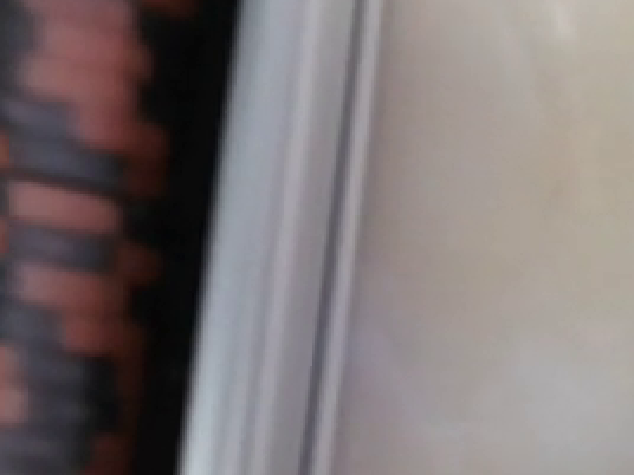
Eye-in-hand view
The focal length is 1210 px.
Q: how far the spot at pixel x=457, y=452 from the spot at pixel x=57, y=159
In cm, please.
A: 5.3 cm.
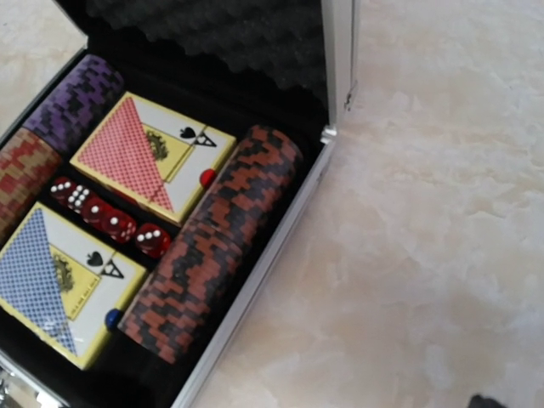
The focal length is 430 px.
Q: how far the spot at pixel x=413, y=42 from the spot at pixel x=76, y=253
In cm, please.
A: 29.6 cm.
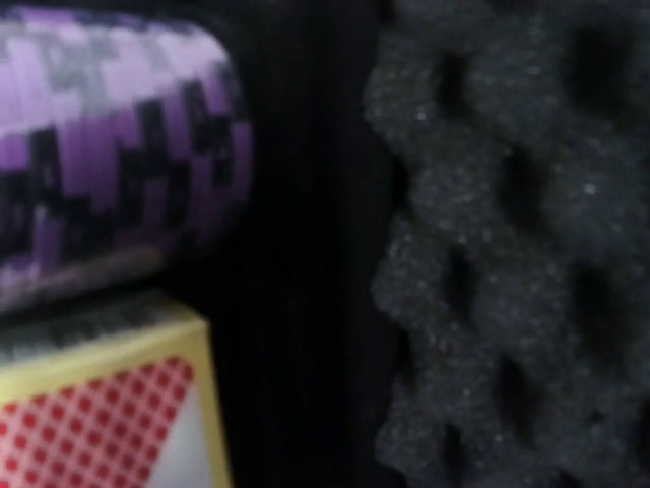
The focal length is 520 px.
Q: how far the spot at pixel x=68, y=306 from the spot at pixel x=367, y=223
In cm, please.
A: 5.1 cm.
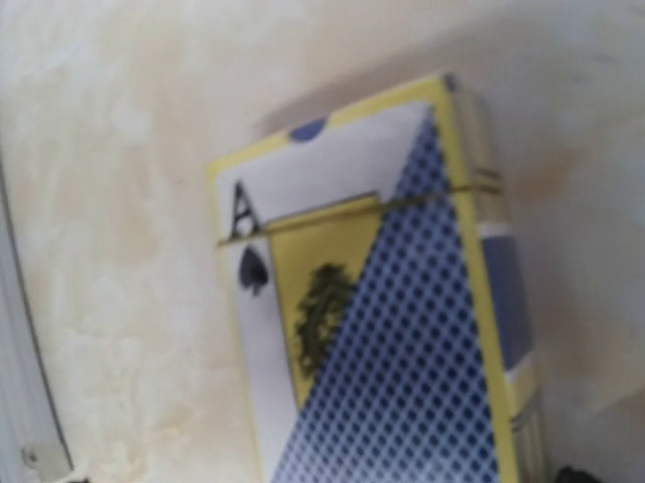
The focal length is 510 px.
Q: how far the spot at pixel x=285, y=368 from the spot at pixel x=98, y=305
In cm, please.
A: 11.0 cm.
